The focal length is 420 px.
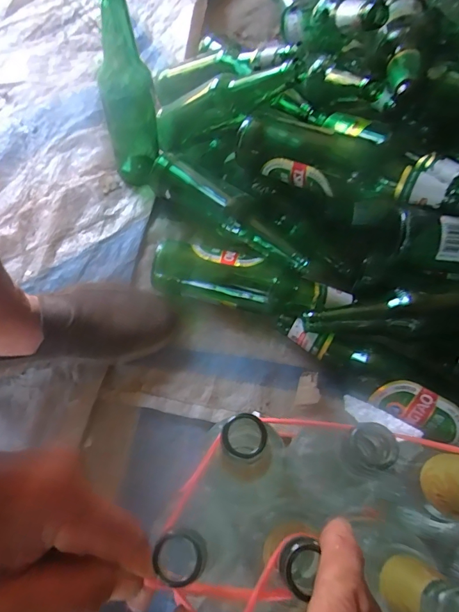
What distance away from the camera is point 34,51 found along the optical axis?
2.541ft

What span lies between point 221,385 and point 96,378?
0.509 ft

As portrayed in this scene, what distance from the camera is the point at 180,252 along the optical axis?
1.771 ft

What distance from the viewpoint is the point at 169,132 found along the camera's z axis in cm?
65.1

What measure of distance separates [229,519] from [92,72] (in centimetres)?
76.0

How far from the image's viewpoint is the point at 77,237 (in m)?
0.588

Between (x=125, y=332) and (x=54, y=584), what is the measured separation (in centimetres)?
30.9

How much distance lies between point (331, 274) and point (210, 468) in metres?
0.295

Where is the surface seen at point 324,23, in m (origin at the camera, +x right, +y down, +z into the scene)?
(0.129, -0.383, 0.573)

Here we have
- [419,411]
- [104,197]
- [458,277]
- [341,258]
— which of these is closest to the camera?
[419,411]

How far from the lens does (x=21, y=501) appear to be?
0.586ft

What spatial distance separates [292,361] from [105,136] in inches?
18.44

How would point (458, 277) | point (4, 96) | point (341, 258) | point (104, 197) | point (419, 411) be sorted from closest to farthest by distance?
point (419, 411) → point (458, 277) → point (341, 258) → point (104, 197) → point (4, 96)

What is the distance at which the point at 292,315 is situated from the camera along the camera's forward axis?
0.506 meters

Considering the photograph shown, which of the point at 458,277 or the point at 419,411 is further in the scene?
the point at 458,277

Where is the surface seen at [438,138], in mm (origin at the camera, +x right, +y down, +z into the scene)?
(260, -208, 531)

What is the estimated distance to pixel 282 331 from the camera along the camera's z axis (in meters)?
0.500

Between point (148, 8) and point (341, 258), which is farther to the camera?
point (148, 8)

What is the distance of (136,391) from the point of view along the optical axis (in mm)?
502

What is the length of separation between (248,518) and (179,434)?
7.65 inches

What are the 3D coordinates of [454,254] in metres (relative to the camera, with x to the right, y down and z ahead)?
(0.237, -0.054, 0.451)

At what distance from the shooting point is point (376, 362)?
1.524ft

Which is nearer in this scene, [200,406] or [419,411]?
[419,411]
